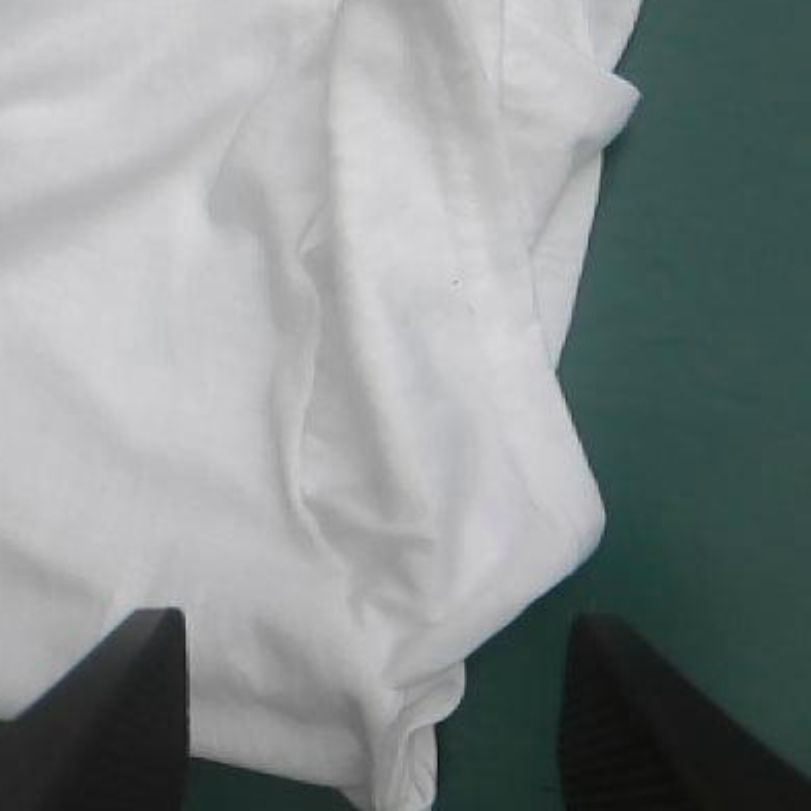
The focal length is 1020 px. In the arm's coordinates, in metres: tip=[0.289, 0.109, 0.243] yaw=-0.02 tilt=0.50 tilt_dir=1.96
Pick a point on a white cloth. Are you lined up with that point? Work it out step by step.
White cloth: at (151, 287)
Where the gripper would land: (478, 597)
Offset right in the image ≈ -0.100 m
Offset up in the image ≈ 0.084 m
Image right, in the arm's axes = (cos(yaw), sin(yaw)) = (cos(-0.02), sin(-0.02)) = (1.000, -0.020)
Image up, in the arm's axes = (-sin(yaw), cos(yaw)) = (0.020, 1.000)
Move = offset right × image right + offset up × image up = -0.100 × (1.000, -0.020) + 0.084 × (0.020, 1.000) = (-0.098, 0.086) m
Goal = tip + move = (0.289, 0.109) + (-0.098, 0.086) = (0.191, 0.195) m
Length of the move = √((-0.098)² + 0.086²) = 0.130 m
Lined up (within 0.02 m)? 0.130 ≥ 0.02, so no
